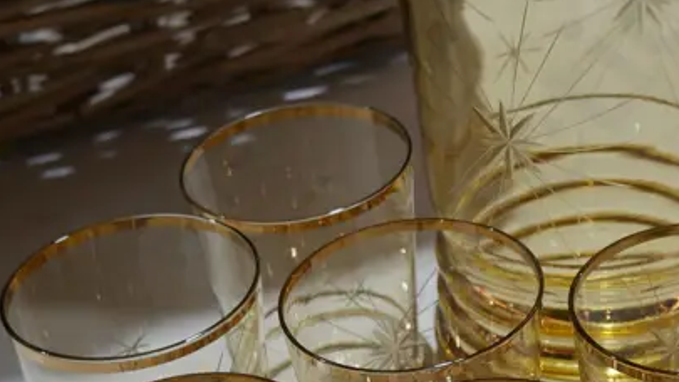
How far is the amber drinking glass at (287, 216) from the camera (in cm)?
50.5
